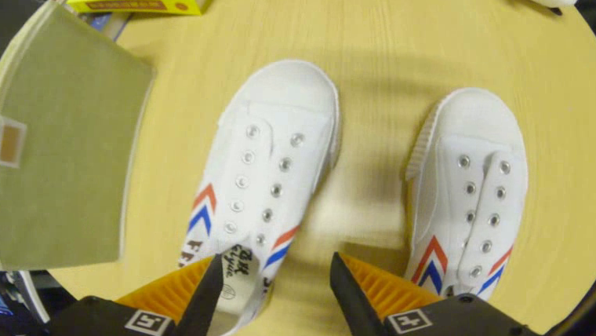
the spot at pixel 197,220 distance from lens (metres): 0.16
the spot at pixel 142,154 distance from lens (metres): 0.23
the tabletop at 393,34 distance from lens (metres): 0.19
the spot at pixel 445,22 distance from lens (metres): 0.18
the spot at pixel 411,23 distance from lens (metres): 0.19
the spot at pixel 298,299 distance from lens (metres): 0.18
